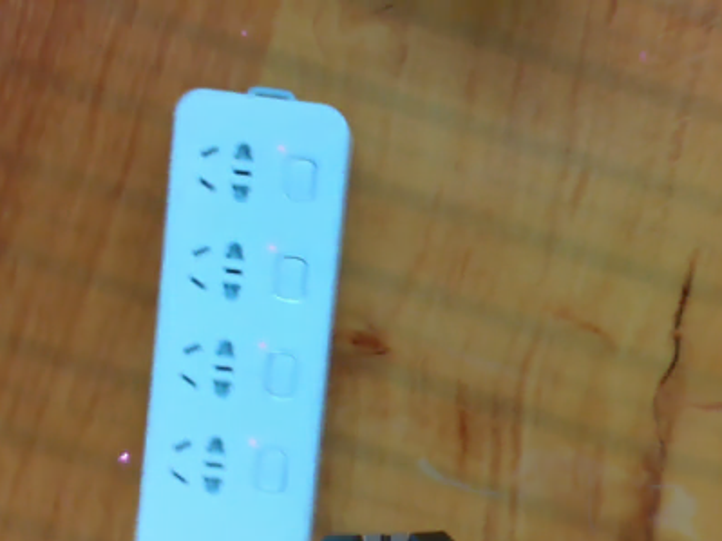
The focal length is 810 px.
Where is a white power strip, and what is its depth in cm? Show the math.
Pixel: (263, 145)
Endpoints: (157, 326), (328, 342)
Size in pixels = √((328 - 157)² + (342 - 326)²) = 172 px
True size ≈ 7.4 cm
Depth = focal length × true size / size in pixels = 810 × 7.4 / 172 = 34.8 cm
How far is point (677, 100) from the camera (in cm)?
38.2
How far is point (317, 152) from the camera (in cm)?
35.3
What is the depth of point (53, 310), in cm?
38.3
